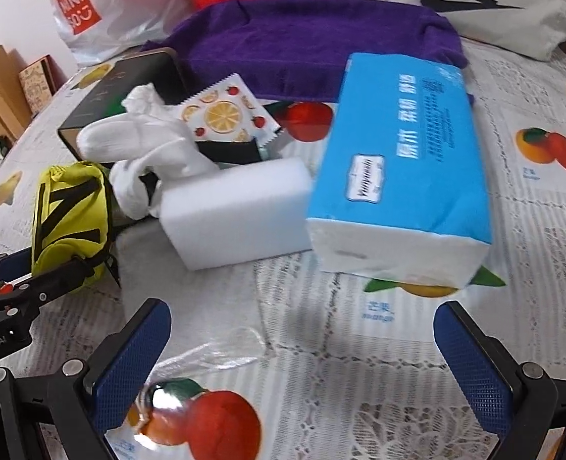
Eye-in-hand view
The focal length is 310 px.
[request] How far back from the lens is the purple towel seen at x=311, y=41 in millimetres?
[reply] 324 mm
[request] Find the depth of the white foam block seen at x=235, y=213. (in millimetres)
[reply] 154 mm
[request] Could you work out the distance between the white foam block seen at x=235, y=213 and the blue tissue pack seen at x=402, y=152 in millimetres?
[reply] 88 mm
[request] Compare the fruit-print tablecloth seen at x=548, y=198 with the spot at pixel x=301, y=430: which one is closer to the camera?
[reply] the spot at pixel x=301, y=430
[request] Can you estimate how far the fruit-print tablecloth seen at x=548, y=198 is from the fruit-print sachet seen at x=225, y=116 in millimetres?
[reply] 256 mm
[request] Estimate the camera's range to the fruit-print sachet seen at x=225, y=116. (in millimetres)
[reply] 215 mm
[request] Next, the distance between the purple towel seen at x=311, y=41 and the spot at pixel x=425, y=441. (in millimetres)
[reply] 394 mm
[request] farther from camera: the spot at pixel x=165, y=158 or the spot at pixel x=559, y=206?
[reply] the spot at pixel x=559, y=206
